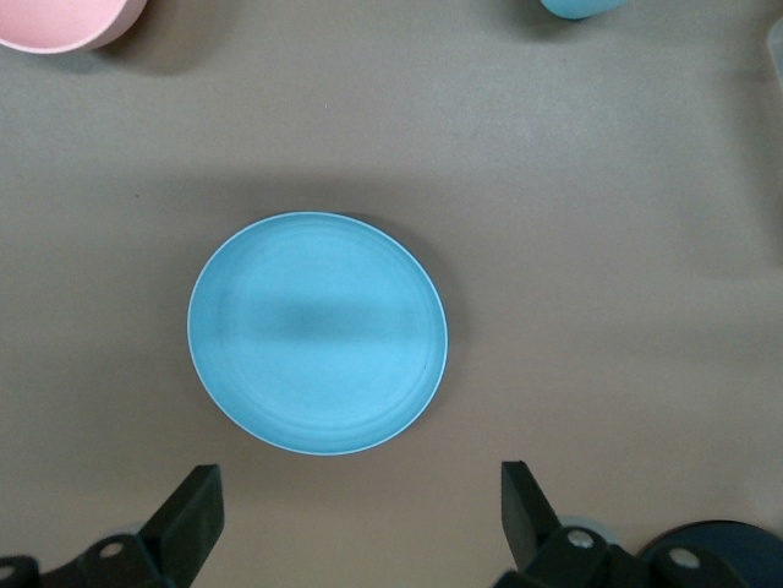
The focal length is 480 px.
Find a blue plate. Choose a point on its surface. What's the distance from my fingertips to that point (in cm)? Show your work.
Where the fingertips would meet: at (363, 468), depth ≈ 16.4 cm
Blue plate: at (319, 339), depth ≈ 38.3 cm
Forward = object depth - fingertip depth = 38.3 - 16.4 = 21.9 cm
Right of the fingertips ≈ -4.9 cm
Down from the fingertips ≈ -2.4 cm
Total distance = sqrt(forward^2 + right^2 + down^2) = sqrt(21.9^2 + (-4.9)^2 + (-2.4)^2) = 22.6 cm
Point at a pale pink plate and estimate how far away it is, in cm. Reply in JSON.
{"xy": [33, 25], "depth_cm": 30.2}
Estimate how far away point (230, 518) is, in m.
0.44
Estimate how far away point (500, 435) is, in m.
0.40
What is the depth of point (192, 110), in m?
0.34
